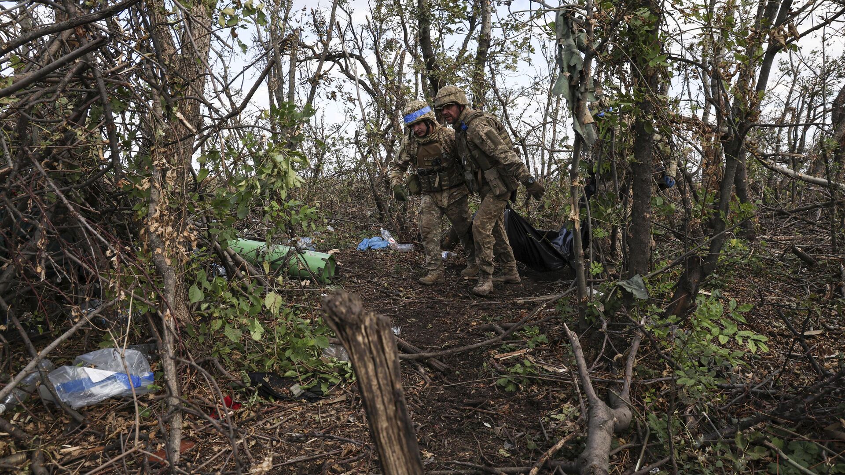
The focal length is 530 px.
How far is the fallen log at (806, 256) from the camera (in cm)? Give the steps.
Opposite edges: (790, 245), (817, 266)
Physical span ≈ 30.3 cm
Span in the image = √((817 - 790)² + (266 - 245)²) = 34 px
Distance = focal length · physical span / span in the image = 530 · 30.3 / 34 = 472.3 cm
